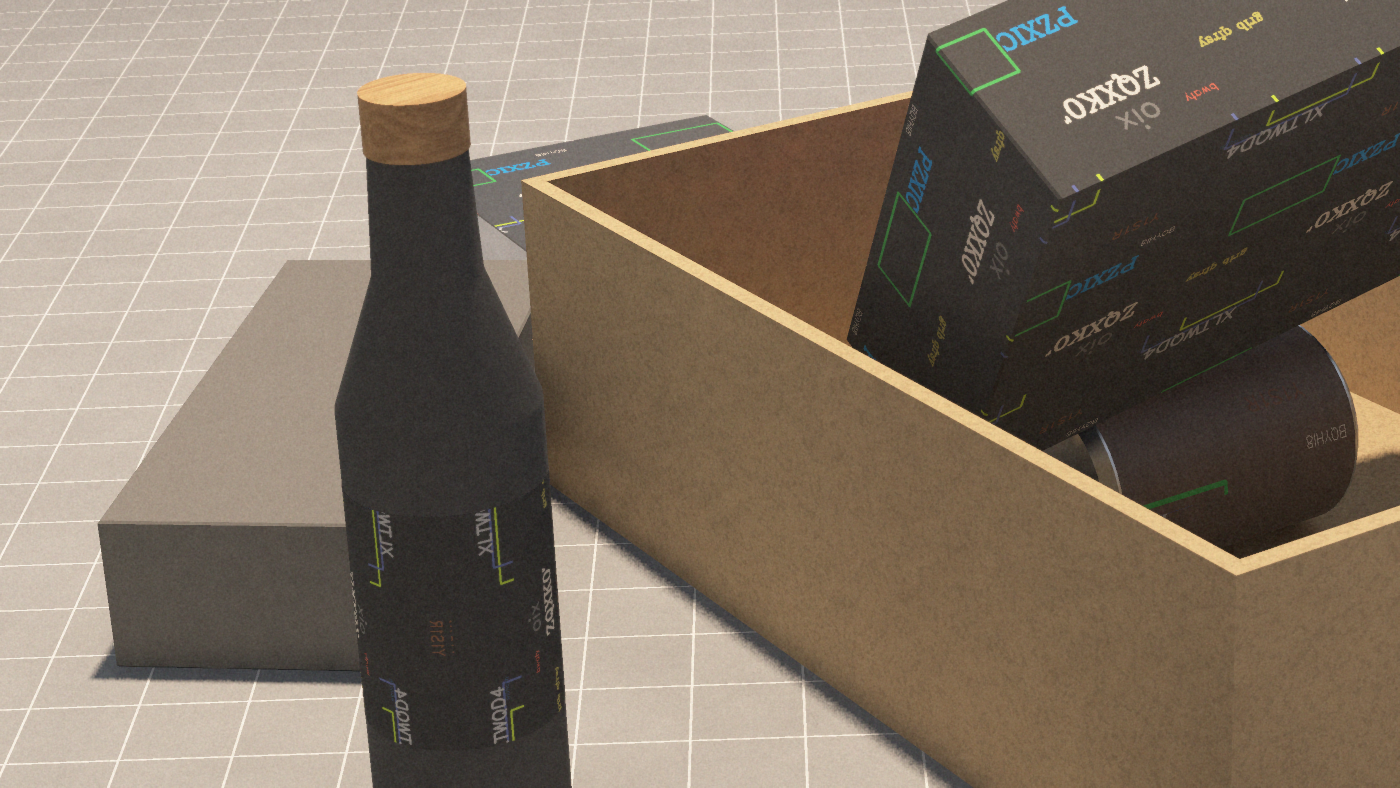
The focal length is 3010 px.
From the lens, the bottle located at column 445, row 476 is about 84.1 centimeters away.
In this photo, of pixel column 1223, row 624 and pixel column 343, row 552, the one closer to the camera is pixel column 1223, row 624.
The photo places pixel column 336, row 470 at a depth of 102.7 centimeters.
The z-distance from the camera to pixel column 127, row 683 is 100.8 centimeters.
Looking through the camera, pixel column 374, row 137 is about 82.2 centimeters away.
